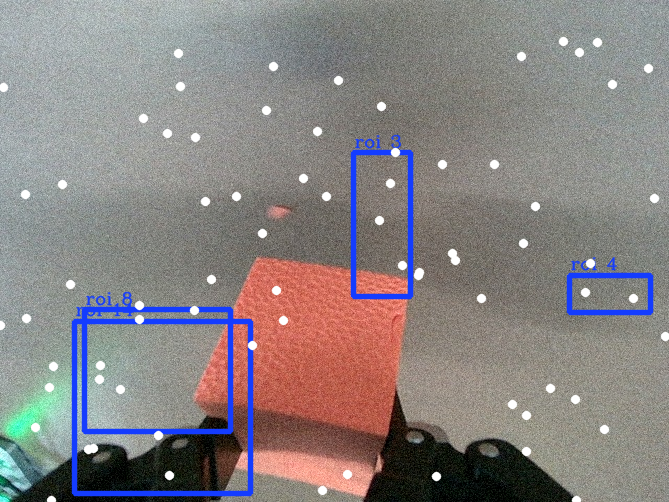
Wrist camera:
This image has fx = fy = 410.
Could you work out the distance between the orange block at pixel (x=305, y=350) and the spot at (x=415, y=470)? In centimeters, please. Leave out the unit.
4.9
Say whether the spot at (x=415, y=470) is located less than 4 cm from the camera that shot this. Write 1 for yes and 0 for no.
0
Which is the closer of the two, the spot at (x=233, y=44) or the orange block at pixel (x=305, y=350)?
orange block at pixel (x=305, y=350)
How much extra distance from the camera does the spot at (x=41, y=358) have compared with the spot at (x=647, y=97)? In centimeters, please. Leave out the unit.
34.5
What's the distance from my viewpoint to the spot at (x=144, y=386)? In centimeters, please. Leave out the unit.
46.7
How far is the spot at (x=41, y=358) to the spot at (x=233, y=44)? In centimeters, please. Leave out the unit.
50.5
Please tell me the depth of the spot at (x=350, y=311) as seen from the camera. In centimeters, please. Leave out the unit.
14.2
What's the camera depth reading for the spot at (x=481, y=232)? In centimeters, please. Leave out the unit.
22.9
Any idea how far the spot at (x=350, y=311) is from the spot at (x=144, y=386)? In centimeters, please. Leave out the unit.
42.0
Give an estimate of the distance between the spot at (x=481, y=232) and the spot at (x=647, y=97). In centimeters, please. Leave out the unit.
9.5
